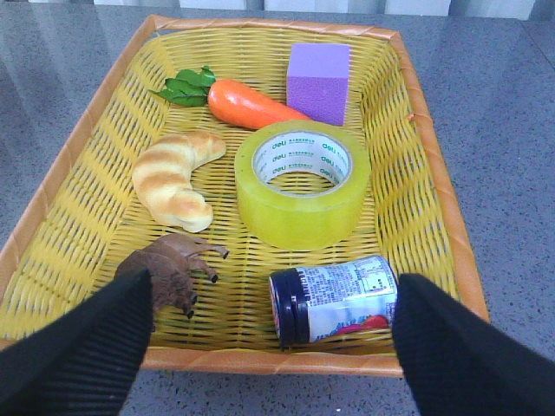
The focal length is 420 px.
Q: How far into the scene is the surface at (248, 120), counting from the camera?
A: The depth of the surface at (248, 120) is 43.1 cm.
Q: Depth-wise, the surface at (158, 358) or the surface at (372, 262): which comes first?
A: When the surface at (158, 358) and the surface at (372, 262) are compared by distance to the camera, the closer is the surface at (158, 358).
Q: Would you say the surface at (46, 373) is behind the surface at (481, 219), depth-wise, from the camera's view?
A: no
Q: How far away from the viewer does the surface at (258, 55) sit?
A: The surface at (258, 55) appears at a camera distance of 48.1 cm.
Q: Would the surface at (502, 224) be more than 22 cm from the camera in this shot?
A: yes
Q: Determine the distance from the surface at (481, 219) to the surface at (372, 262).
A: As the crow flies, the surface at (481, 219) to the surface at (372, 262) is 14.7 cm.
